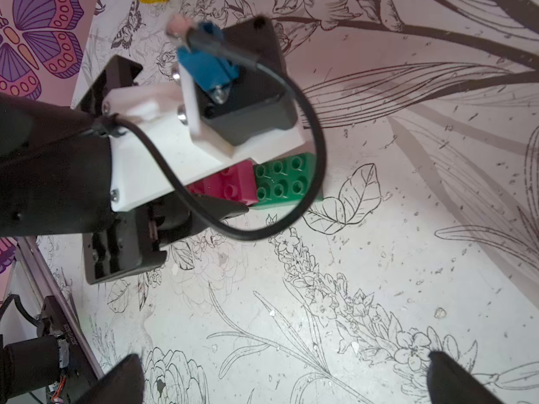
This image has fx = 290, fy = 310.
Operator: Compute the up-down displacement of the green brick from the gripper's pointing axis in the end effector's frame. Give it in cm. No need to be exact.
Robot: up: 1 cm
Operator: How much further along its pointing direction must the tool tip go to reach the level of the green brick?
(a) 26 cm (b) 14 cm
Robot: b
